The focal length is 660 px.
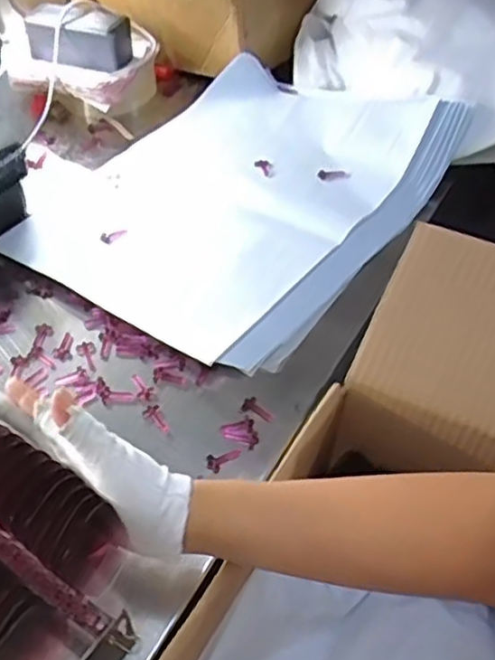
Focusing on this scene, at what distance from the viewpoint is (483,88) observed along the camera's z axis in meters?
0.817

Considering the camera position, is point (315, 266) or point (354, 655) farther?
point (315, 266)

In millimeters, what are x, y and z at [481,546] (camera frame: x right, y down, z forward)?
(129, 122, 360)

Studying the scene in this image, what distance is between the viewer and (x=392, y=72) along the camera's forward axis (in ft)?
2.805

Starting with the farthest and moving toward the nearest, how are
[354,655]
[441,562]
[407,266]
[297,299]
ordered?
[297,299] → [407,266] → [354,655] → [441,562]

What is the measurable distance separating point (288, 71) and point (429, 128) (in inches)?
9.35

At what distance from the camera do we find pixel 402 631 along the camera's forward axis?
50.7 centimetres

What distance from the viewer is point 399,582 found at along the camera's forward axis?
1.241 feet

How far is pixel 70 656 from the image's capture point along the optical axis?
0.457m

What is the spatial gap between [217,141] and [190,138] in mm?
34

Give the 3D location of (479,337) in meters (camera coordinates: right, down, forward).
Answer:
(0.182, 0.012, 0.551)

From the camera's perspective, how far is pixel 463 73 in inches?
32.23

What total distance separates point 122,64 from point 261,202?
0.311m

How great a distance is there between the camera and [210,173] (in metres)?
0.789

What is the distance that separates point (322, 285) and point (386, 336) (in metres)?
0.125

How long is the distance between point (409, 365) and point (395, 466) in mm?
86

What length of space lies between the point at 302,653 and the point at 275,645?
0.022 meters

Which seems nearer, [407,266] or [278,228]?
[407,266]

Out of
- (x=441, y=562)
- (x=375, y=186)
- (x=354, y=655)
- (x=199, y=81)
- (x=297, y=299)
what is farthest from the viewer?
(x=199, y=81)

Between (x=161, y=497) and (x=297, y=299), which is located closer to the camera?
(x=161, y=497)

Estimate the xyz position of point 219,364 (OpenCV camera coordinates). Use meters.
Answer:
(-0.026, 0.035, 0.595)

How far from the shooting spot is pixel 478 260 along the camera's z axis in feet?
1.770

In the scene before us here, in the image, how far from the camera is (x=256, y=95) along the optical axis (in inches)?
36.33
